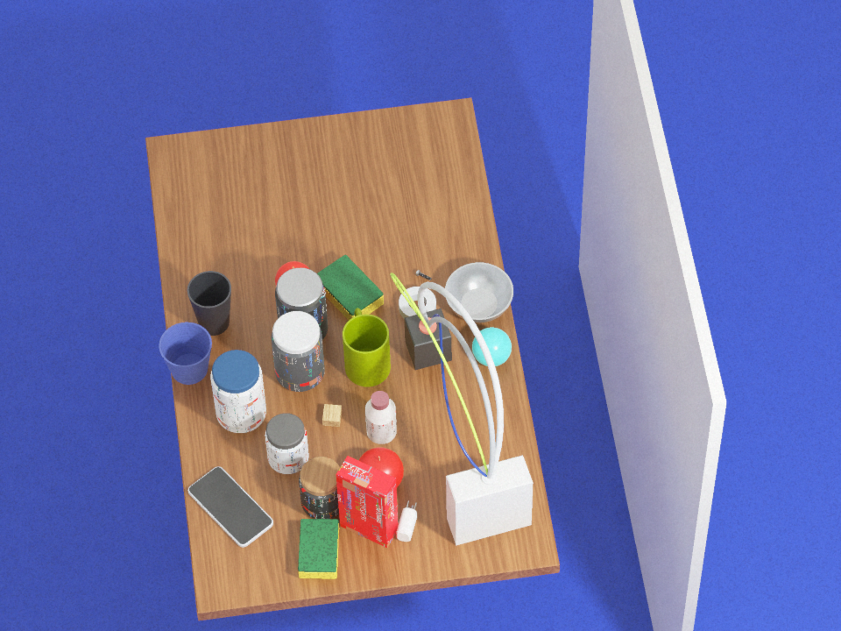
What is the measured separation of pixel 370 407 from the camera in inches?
183.16

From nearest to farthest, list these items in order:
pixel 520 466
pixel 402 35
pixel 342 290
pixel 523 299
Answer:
pixel 520 466 → pixel 342 290 → pixel 523 299 → pixel 402 35

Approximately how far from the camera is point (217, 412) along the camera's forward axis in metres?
4.71

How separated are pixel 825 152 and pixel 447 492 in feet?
5.23

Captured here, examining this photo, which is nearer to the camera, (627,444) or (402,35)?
(627,444)

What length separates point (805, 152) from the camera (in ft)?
18.99

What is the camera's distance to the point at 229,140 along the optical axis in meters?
5.06

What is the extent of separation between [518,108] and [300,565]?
5.236 feet

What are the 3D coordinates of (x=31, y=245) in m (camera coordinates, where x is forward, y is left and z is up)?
(5.693, 0.787, 0.141)

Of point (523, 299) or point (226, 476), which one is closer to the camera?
point (226, 476)

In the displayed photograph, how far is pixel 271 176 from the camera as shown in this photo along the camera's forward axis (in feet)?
16.45

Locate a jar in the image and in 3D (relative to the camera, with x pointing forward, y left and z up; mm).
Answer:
(238,391), at (4617, 298, -124)

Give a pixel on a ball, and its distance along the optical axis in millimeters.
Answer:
[495, 345], 4742 millimeters

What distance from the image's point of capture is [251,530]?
4.62 meters

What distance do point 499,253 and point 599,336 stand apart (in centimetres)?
58.9

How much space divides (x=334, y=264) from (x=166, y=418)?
29.47 inches

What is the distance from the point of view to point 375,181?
197.05 inches

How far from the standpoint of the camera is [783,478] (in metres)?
5.37

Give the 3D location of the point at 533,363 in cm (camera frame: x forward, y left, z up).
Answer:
(552.3, -22.2, -9.4)
